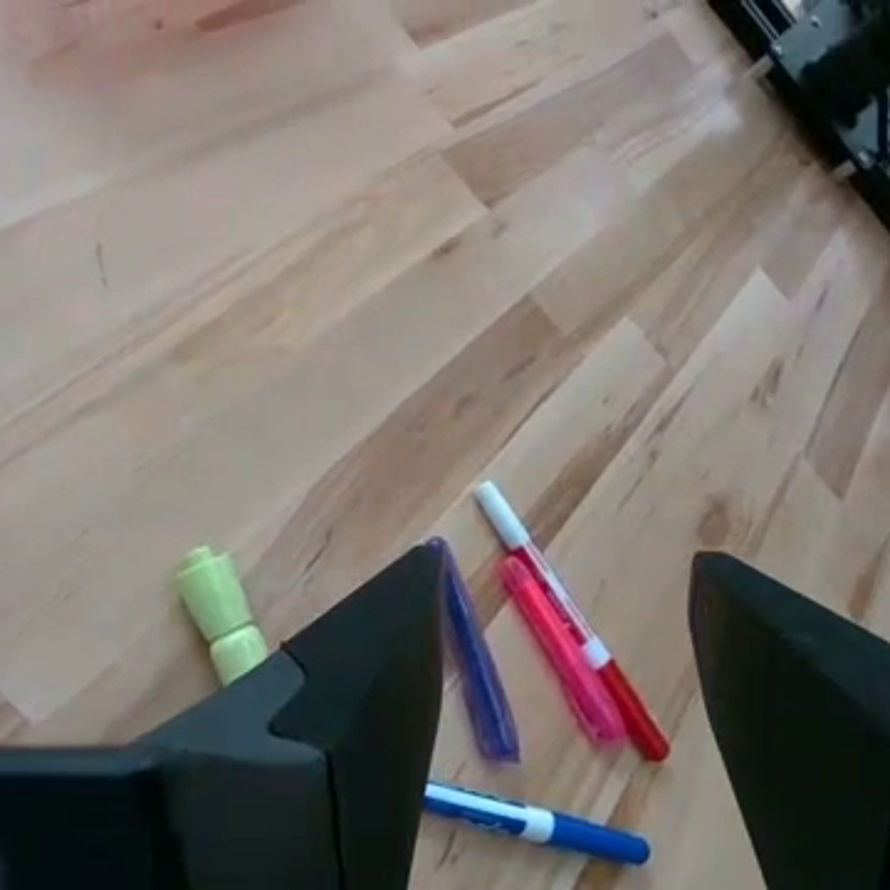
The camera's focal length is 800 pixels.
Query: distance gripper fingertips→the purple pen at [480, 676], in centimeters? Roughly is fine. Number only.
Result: 20
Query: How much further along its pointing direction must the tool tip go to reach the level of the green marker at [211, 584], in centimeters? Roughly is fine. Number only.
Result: 12
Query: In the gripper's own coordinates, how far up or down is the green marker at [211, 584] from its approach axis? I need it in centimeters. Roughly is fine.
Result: 7 down
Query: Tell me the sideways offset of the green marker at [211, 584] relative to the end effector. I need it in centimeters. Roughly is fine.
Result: 10 left
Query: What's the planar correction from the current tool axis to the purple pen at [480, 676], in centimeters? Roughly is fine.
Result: 2 left / 13 down
